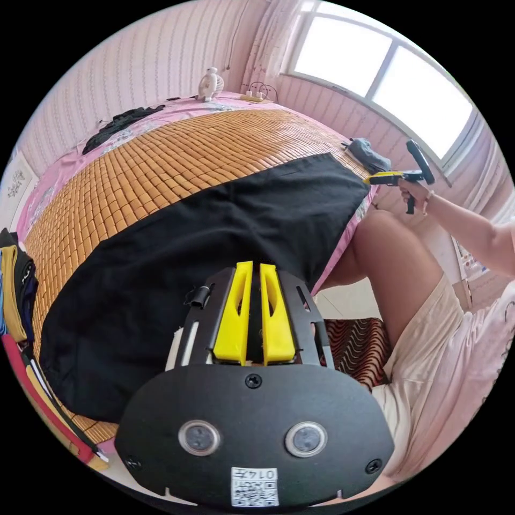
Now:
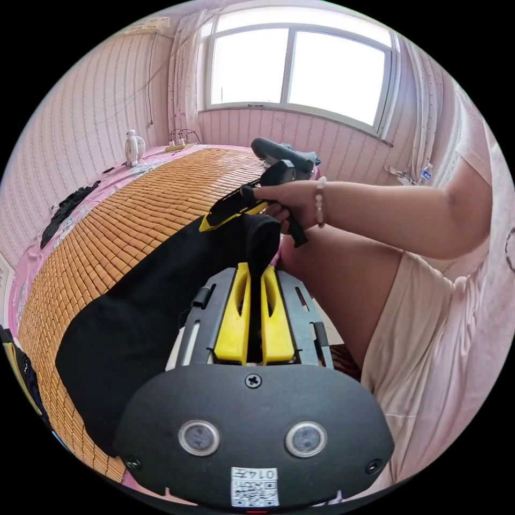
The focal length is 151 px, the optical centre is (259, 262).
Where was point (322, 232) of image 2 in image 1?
[400, 234]
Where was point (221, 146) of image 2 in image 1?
[297, 113]
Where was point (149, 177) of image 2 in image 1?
[230, 117]
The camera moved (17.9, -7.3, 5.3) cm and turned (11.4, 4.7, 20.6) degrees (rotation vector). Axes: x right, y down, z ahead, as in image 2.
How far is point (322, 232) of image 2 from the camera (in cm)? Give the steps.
Match in image 1: (400, 234)
Lens distortion: too large to triangulate
Estimated depth ≈ 28.3 cm
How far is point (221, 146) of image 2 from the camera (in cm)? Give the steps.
Match in image 1: (297, 113)
Lens distortion: too large to triangulate
Estimated depth ≈ 113.4 cm
